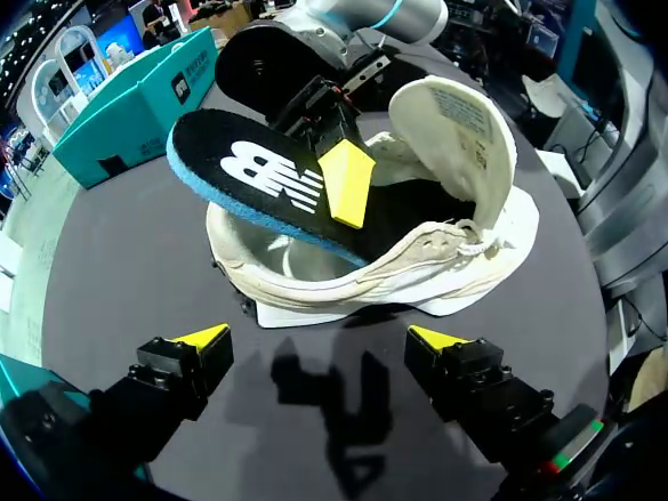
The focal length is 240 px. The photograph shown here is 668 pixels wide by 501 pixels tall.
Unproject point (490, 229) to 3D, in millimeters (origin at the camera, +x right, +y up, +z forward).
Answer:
(91, 11, 119)

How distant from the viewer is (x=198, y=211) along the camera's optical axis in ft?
0.837

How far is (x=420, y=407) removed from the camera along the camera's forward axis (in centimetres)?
16.3

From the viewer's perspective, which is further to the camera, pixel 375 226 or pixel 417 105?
pixel 375 226

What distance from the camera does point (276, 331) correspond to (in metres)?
0.197

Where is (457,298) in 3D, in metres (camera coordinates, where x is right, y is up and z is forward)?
(0.103, -0.041, 0.181)

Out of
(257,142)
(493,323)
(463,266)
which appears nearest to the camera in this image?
(257,142)

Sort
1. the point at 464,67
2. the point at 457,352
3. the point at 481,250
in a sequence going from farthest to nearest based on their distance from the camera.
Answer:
the point at 464,67 → the point at 481,250 → the point at 457,352

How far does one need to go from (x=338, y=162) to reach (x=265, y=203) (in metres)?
0.049

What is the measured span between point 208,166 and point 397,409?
20.9 cm

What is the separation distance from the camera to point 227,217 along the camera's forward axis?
11.7cm

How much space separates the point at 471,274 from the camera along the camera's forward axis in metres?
0.156

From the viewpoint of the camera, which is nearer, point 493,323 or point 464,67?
point 493,323

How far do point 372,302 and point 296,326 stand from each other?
8.4cm

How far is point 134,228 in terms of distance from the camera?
0.827ft

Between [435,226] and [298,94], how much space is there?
0.131 metres

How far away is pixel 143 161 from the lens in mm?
307

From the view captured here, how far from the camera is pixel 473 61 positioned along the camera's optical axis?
5.511ft

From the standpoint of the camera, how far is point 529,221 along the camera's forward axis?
0.162 meters

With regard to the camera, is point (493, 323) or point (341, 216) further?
point (493, 323)

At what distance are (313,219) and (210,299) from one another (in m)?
0.169

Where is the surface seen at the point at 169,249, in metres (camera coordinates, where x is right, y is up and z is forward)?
(-0.192, 0.000, 0.236)

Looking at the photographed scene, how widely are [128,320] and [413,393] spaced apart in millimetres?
311
